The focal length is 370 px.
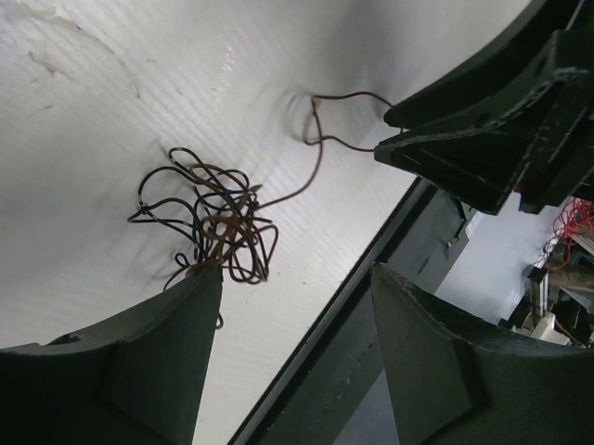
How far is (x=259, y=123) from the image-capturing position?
7.30 inches

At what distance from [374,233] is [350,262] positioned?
3.2cm

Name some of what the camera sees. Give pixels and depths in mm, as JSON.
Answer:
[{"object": "table", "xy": [111, 93], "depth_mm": 137}]

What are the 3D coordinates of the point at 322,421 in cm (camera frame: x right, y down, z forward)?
(2.3, 19.3, 36.1)

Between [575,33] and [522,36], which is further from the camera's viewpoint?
[522,36]

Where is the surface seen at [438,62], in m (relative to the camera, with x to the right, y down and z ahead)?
(0.102, -0.121, 0.264)

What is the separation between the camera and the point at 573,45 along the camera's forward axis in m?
0.12

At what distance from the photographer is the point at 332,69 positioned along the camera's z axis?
20.3 cm

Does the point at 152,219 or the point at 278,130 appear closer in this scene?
the point at 152,219

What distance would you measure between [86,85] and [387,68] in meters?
0.17

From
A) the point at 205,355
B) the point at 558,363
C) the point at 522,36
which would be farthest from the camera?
the point at 522,36

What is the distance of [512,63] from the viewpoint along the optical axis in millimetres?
175

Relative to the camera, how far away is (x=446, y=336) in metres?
0.07

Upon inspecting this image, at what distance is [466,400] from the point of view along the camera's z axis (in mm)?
65

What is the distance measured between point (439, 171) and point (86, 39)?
18.3cm

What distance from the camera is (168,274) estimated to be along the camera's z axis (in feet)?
0.61

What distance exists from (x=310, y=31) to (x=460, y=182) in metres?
0.12

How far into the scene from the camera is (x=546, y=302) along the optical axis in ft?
2.73
